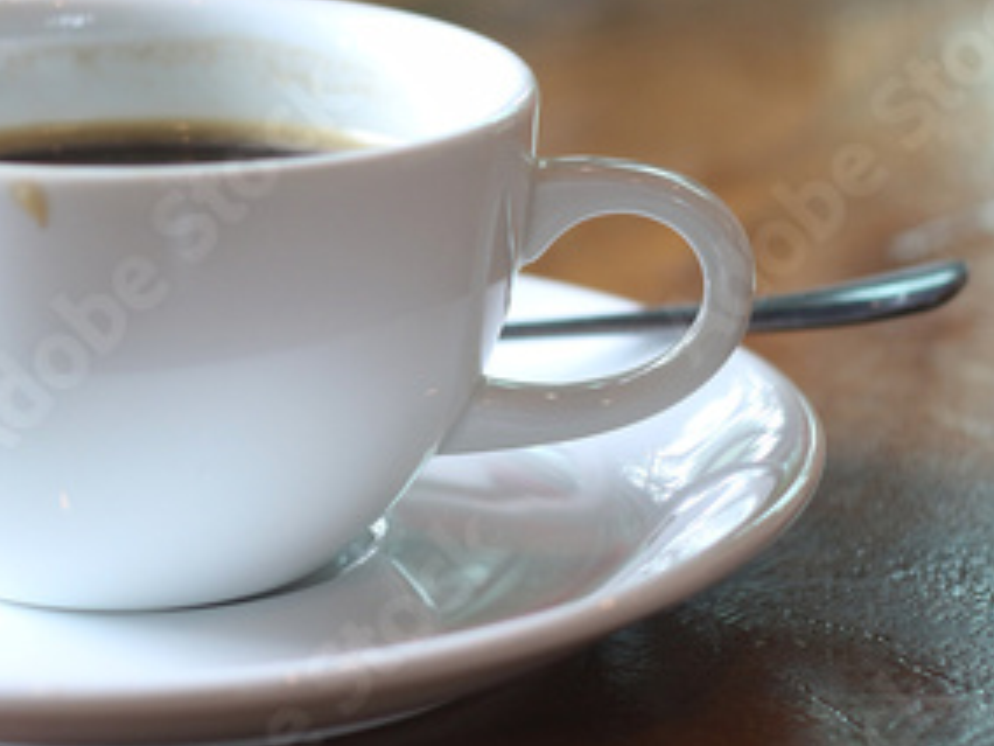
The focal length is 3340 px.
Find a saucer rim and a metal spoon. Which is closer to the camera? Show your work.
Saucer rim: at (169, 698), depth ≈ 31.8 cm
Metal spoon: at (785, 306), depth ≈ 43.4 cm
Depths: 31.8 < 43.4
Closer: saucer rim
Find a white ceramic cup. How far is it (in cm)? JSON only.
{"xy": [152, 281], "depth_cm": 34.5}
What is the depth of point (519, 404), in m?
0.39
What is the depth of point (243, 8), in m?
0.42
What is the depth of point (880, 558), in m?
0.38
